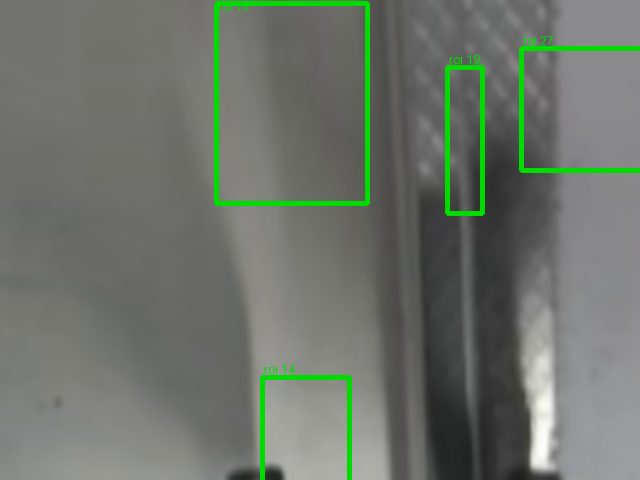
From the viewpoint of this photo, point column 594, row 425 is 120 millimetres away.
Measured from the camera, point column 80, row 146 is 114 millimetres away.
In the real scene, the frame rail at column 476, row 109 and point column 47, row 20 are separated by 45 millimetres, point to point.
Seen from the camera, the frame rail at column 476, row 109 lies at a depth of 108 millimetres.
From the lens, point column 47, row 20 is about 111 millimetres away.
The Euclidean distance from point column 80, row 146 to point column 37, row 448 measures 35 millimetres.
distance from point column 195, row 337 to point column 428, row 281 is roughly 27 millimetres
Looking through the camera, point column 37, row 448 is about 122 millimetres away.
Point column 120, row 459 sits 123 millimetres from the camera.
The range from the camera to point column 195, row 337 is 118 millimetres.
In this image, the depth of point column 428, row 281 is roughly 111 millimetres.
